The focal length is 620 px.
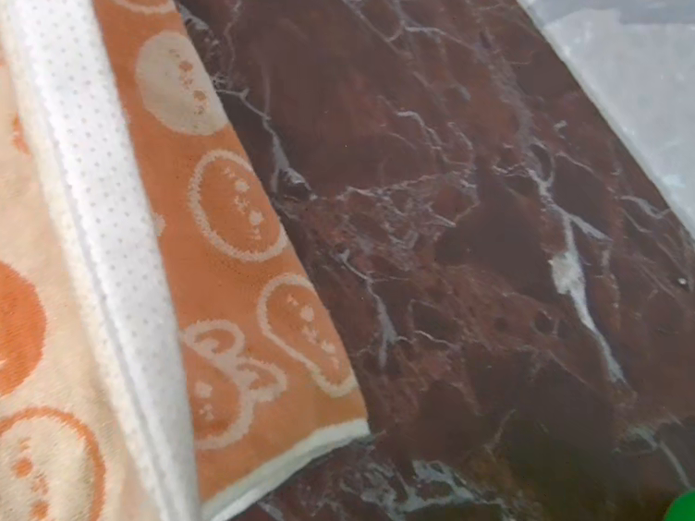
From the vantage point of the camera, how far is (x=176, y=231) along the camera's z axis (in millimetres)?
245

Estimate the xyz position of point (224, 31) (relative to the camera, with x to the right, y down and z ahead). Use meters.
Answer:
(-0.064, -0.111, 0.312)

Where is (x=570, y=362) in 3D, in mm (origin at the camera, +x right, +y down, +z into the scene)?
(103, 45, 353)

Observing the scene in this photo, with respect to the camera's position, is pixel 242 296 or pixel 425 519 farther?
pixel 425 519

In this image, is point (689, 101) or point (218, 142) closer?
point (218, 142)

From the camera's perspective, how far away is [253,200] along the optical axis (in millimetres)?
282

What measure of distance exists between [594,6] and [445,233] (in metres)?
0.206

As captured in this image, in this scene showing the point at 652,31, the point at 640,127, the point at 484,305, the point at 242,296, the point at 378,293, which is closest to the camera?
the point at 242,296

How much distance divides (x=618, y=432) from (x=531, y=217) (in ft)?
0.346

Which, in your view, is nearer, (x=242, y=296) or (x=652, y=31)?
(x=242, y=296)

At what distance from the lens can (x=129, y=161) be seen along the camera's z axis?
3.86 inches

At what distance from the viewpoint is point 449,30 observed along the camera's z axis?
15.51 inches

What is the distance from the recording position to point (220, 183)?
276 mm

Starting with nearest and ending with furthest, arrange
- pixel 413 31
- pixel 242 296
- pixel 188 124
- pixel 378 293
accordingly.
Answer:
pixel 242 296, pixel 188 124, pixel 378 293, pixel 413 31

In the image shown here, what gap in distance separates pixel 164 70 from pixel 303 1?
10.3 cm

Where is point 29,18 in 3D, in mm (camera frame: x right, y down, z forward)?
(-52, -38, 92)

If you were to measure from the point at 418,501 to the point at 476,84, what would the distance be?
0.221 meters

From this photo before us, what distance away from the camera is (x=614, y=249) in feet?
1.296

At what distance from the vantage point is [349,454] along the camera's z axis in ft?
0.902

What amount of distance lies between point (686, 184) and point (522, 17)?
142 millimetres

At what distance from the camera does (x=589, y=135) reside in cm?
42.0

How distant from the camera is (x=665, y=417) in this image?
1.217 feet

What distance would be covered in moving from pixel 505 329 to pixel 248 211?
0.141 metres
